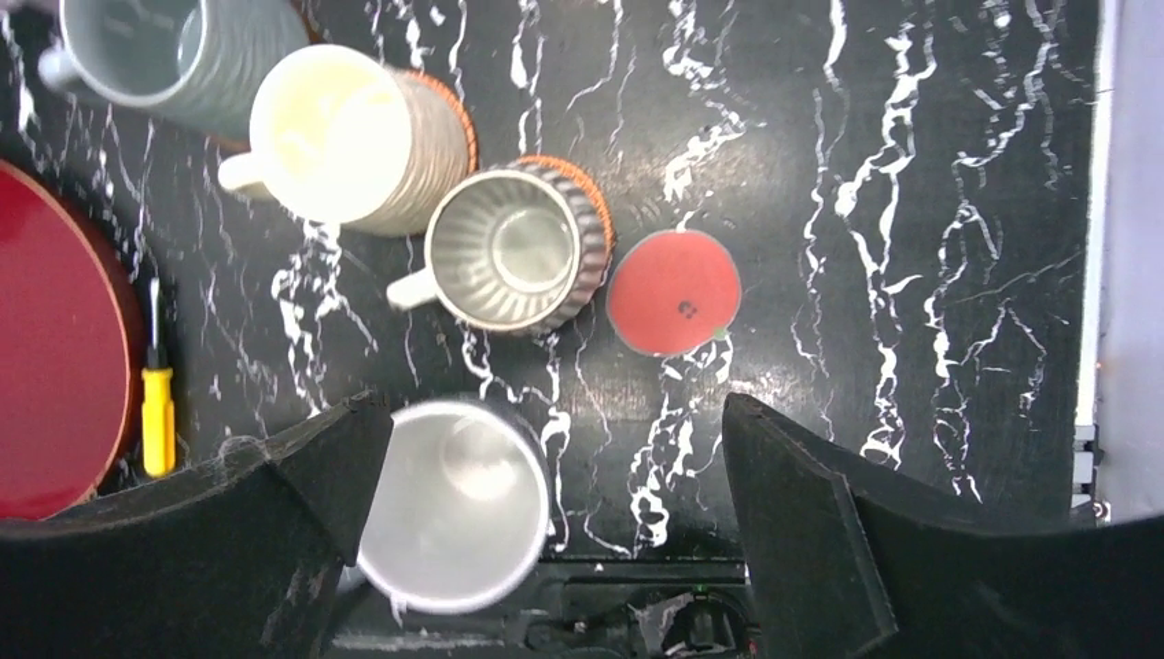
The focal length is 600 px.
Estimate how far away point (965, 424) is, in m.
0.383
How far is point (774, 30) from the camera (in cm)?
36.4
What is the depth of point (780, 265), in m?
0.383
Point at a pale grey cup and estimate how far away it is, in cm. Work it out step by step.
Pixel: (459, 518)
Opposite edges: (434, 613), (488, 404)
Span in pixels = √((488 − 434)² + (613 − 404)²) = 216 px
Physical span ≈ 7.1 cm
Distance from the camera = focal length × physical span / span in pixels = 600 × 7.1 / 216 = 19.7 cm
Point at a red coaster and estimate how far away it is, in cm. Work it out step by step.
Pixel: (673, 302)
Opposite edges: (611, 322), (733, 261)
Span in pixels = √((733 − 611)² + (322 − 261)²) = 136 px
Physical span ≈ 8.9 cm
Distance from the camera = focal length × physical span / span in pixels = 600 × 8.9 / 136 = 39.3 cm
